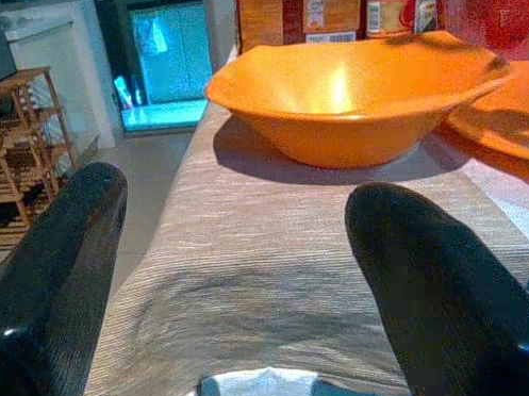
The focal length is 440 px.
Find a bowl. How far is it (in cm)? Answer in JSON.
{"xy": [412, 76], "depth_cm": 33.3}
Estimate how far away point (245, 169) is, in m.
0.31
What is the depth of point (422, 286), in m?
0.07
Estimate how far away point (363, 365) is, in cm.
24.1
